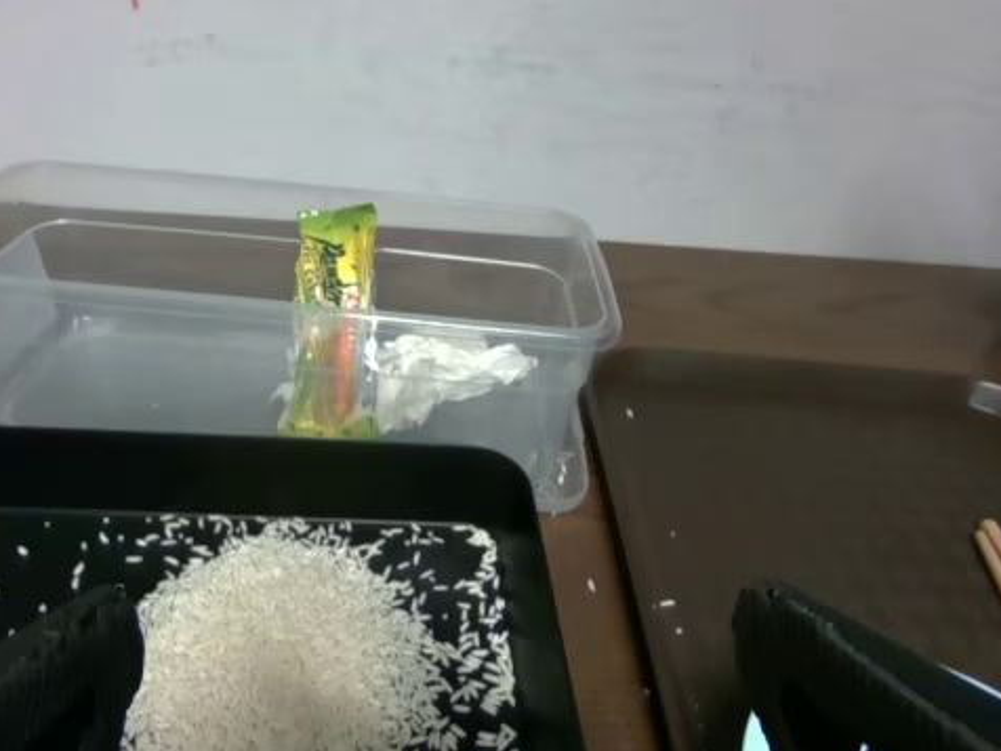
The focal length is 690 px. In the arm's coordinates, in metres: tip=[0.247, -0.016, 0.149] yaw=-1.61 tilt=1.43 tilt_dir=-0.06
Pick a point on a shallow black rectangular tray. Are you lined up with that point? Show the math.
Shallow black rectangular tray: at (5, 484)
Spot straight below the gripper: below the image
Gap right in the image ≈ -0.177 m
Gap up in the image ≈ 0.163 m
Image right, in the arm's axes = (cos(yaw), sin(yaw)) = (cos(-1.61), sin(-1.61)) = (-0.039, -0.999)
Image up, in the arm's axes = (-sin(yaw), cos(yaw)) = (0.999, -0.039)
Move = gap right × image right + gap up × image up = -0.177 × (-0.039, -0.999) + 0.163 × (0.999, -0.039) = (0.170, 0.170) m
Target = tip + move = (0.247, -0.016) + (0.170, 0.170) = (0.417, 0.154) m
Distance to move = √(0.170² + 0.170²) = 0.240 m
Lined up (within 0.02 m)? 0.240 ≥ 0.02, so no
